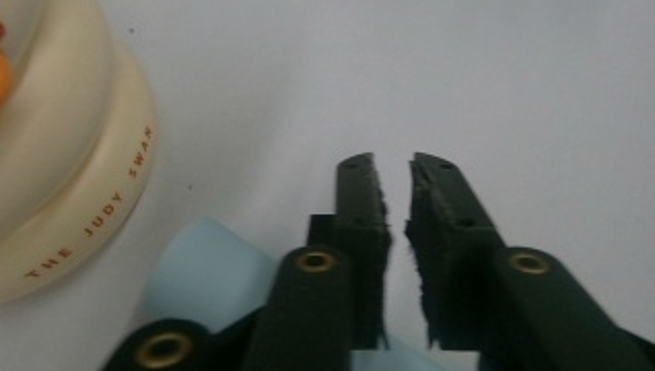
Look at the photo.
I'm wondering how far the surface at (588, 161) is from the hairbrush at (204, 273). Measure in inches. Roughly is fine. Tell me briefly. Looks like 6 inches.
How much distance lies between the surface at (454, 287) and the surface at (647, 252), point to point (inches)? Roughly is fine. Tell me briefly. 5 inches or so.
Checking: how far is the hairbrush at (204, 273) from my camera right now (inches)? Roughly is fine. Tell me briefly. I'd estimate 5 inches.
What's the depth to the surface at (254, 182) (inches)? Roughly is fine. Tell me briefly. I'd say 6 inches.
